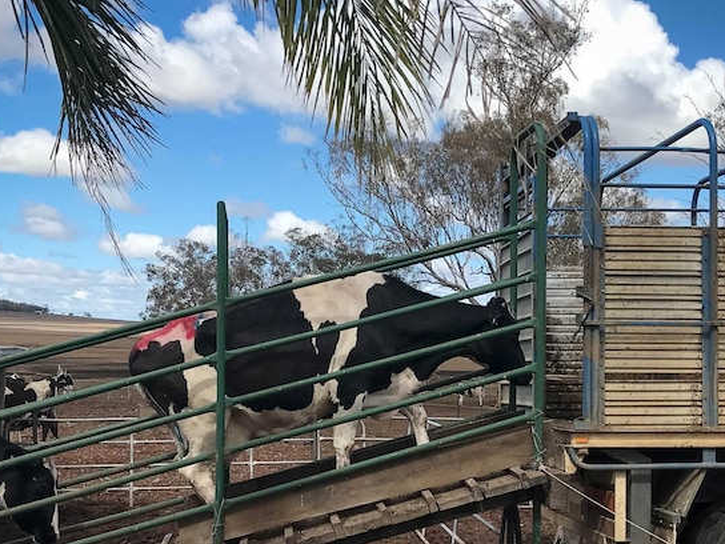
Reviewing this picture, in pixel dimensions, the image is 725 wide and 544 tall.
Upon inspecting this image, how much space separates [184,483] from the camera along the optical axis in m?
12.4

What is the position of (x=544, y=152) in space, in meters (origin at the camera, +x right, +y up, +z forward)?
(1.02, 0.67, 4.92)

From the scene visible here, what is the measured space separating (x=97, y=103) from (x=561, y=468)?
10.5ft

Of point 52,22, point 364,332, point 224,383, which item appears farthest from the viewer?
point 364,332

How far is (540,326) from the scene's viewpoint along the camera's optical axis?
197 inches

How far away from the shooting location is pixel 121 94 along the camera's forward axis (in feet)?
13.9

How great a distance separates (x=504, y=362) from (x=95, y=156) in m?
2.98

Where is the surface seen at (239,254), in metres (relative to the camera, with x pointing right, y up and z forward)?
(-4.47, 0.65, 32.39)

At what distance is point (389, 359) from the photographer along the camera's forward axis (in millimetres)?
4806

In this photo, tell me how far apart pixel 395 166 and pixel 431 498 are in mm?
2071

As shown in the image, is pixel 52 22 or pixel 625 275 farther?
pixel 625 275

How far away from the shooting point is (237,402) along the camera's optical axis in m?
4.74

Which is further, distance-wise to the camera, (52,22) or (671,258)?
(671,258)

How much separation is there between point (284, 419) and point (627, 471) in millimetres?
2152

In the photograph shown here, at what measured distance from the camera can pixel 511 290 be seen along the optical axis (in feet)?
20.8

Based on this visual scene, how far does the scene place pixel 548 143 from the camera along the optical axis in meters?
5.91

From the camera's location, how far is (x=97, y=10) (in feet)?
12.8

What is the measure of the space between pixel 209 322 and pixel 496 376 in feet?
6.15

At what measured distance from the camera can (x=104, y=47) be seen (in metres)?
4.04

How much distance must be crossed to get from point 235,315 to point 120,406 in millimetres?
20208

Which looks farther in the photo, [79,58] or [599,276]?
[599,276]

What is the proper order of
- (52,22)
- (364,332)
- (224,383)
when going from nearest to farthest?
(52,22) → (224,383) → (364,332)

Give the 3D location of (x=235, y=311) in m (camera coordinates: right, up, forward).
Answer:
(-0.81, -0.25, 5.70)
